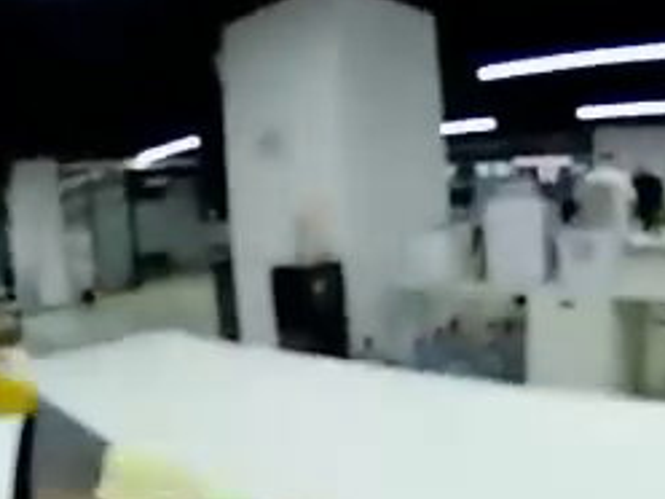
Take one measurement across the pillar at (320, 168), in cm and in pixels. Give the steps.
Real size ≈ 134.3 cm
Edge pixels: (228, 173), (442, 162)
Apparent size = sqrt((442 - 228)^2 + (173 - 162)^2) = 214 px
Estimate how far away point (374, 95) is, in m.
3.067
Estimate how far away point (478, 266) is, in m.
2.842
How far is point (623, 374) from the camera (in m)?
2.470
